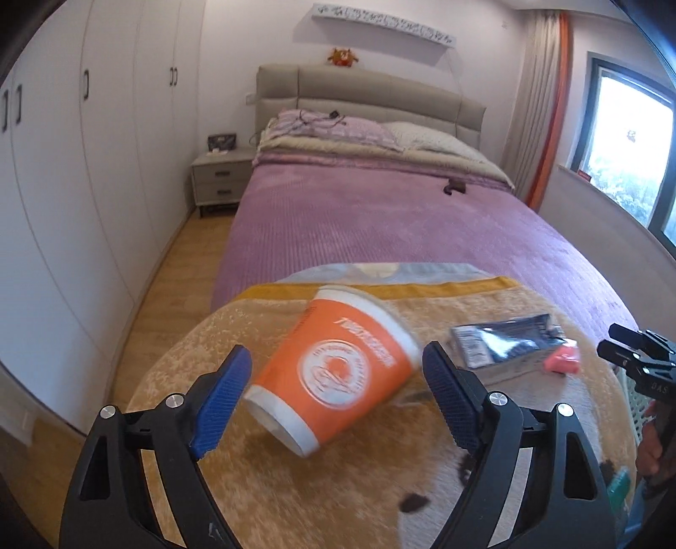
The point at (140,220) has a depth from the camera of 41.0in.
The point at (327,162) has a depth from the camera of 49.1in.
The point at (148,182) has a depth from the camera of 42.5in.
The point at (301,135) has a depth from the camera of 48.6in.
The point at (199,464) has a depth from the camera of 4.9in.
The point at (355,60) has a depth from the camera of 57.9in.
